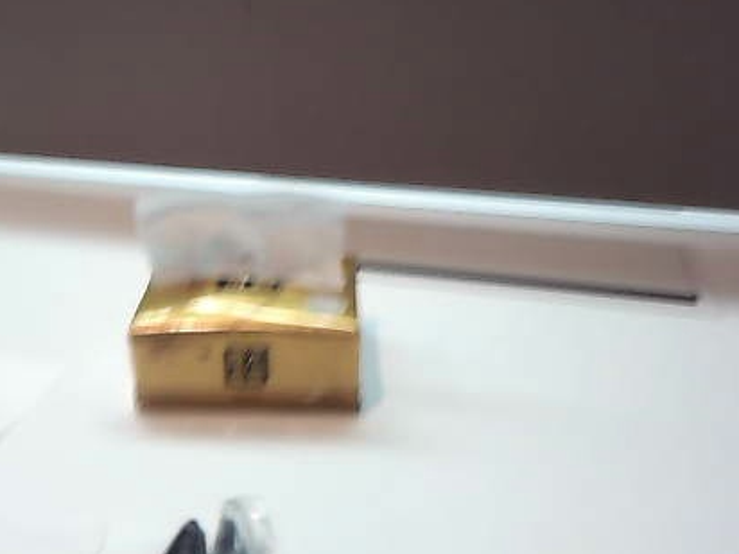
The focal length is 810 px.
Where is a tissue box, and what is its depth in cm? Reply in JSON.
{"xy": [226, 341], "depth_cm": 46.4}
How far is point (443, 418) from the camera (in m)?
0.48
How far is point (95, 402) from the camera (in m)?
0.50
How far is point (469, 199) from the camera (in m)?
0.78
